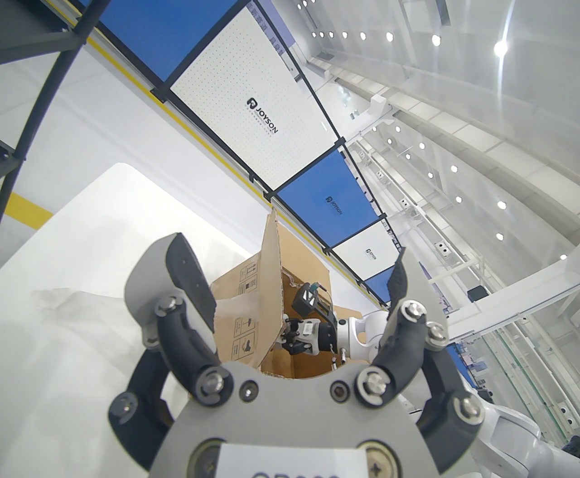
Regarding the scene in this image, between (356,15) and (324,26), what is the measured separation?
144.4cm

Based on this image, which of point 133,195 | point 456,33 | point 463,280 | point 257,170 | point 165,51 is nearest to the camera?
point 133,195

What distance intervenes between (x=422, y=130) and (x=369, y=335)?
800.3cm

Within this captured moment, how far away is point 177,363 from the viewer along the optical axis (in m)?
0.067

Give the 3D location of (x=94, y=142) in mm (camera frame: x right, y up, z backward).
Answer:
(-1119, 537, -1134)

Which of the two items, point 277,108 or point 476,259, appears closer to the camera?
point 277,108

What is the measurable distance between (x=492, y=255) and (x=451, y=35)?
540.8cm

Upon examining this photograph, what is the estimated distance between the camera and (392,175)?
23.830ft

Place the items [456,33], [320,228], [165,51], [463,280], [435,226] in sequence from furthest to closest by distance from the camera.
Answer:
[435,226], [463,280], [456,33], [320,228], [165,51]

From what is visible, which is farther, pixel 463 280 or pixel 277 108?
pixel 463 280

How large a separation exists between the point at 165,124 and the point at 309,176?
1563 mm

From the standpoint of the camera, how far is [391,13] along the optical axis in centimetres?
498.9

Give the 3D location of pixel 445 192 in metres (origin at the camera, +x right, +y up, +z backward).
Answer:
(4.673, 1.462, -6.581)

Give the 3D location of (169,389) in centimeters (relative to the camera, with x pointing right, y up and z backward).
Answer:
(-19.8, -23.8, -32.5)

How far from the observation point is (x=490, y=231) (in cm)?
570.1

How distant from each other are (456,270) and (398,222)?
2074 mm

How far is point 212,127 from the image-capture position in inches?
85.48

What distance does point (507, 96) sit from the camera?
13.366 feet

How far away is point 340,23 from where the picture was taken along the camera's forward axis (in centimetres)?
660.9

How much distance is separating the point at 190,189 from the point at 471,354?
7048 mm

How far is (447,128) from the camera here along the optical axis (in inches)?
220.61

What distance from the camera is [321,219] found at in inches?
122.43

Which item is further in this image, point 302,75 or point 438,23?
point 438,23
